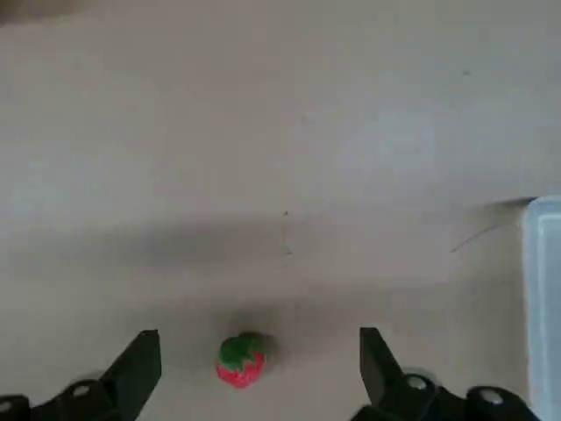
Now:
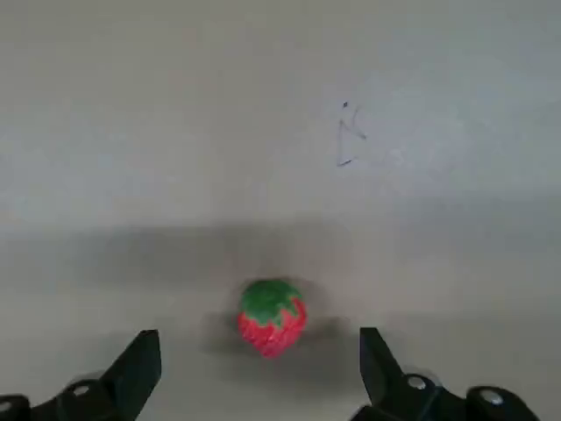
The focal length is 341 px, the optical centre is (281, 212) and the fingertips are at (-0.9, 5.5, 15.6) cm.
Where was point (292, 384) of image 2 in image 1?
[257, 407]
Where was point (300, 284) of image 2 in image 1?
[260, 338]
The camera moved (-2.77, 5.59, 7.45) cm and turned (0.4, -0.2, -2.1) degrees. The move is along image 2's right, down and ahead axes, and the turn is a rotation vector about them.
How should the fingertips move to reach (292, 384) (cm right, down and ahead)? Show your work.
Match in image 1: (257, 407)
Lens distortion: small
With the camera's turn undone = (257, 407) rotated by (-0.4, 0.2, 2.1) degrees = (251, 409)
Disparity in x = 251 - 292 = -41 px
Pixels from centre = 251 - 281 = -30 px
Depth = (focal length × move right - pixels from centre × move ahead) / disparity = (341 × (-2.77) - (-30) × 7.45) / (-41) = (-944.57 - (-223.5)) / (-41) = -721.07 / (-41) = 17.6 cm
Right of the camera = (x - centre x) × depth / focal length = (292 - 281) × 17.6 / 341 = 0.6 cm
Down from the camera = (y - centre y) × depth / focal length = (384 - 212) × 17.6 / 341 = 8.9 cm
Offset = (right, down, depth) - fingertips = (0.6, 8.9, 17.6) - (-0.9, 5.5, 15.6) = (1.5, 3.4, 2.0) cm
Between the fingers? no
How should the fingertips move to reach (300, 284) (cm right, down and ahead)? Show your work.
Match in image 1: (260, 338)
Lens distortion: small
With the camera's turn undone = (260, 338) rotated by (-0.4, 0.2, 2.1) degrees = (256, 340)
Disparity in y = 340 - 284 = 56 px
Pixels from centre = 340 - 212 = 128 px
Depth = (focal length × move down - pixels from centre × move ahead) / disparity = (341 × 5.59 - 128 × 7.45) / 56 = (1906.19 - 953.6) / 56 = 952.59 / 56 = 17.0 cm
Right of the camera = (x - centre x) × depth / focal length = (300 - 281) × 17.0 / 341 = 0.9 cm
Down from the camera = (y - centre y) × depth / focal length = (284 - 212) × 17.0 / 341 = 3.6 cm
Offset = (right, down, depth) - fingertips = (0.9, 3.6, 17.0) - (-0.9, 5.5, 15.6) = (1.8, -1.9, 1.4) cm
Between the fingers? no
